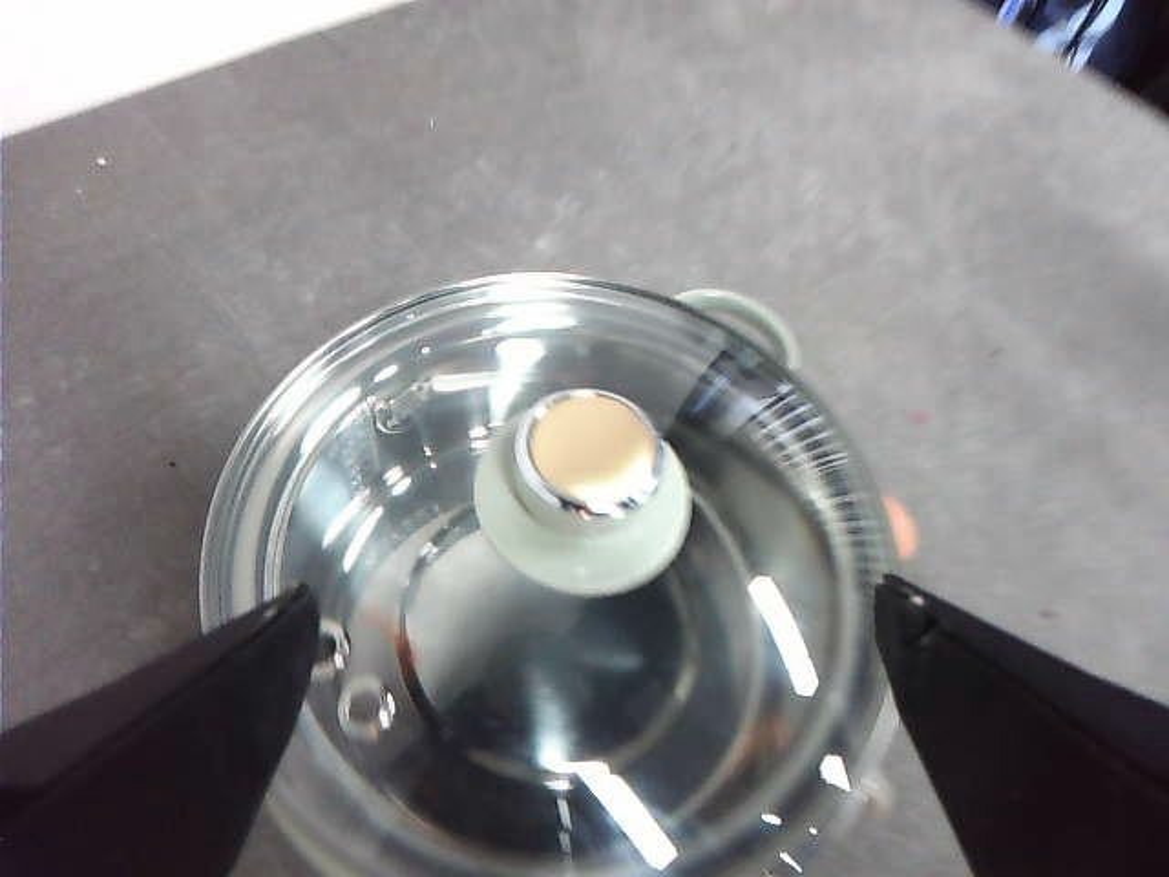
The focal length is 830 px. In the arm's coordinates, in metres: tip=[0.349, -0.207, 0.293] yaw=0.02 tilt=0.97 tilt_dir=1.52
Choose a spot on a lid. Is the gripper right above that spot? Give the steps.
Lid: at (581, 534)
Going straight down, the gripper lands at: (540, 870)
Error right in the picture ≈ 0.004 m
Error up in the picture ≈ 0.065 m
Picture right, in the arm's axes = (cos(yaw), sin(yaw)) = (cos(0.02), sin(0.02)) = (1.000, 0.020)
Picture up, in the arm's axes = (-sin(yaw), cos(yaw)) = (-0.020, 1.000)
Move = error right · picture right + error up · picture up = 0.004 · (1.000, 0.020) + 0.065 · (-0.020, 1.000) = (0.003, 0.065) m
Goal = tip + move = (0.349, -0.207) + (0.003, 0.065) = (0.352, -0.142) m
Distance to move = √(0.003² + 0.065²) = 0.065 m
Lined up (within 0.02 m)? 0.065 ≥ 0.02, so no
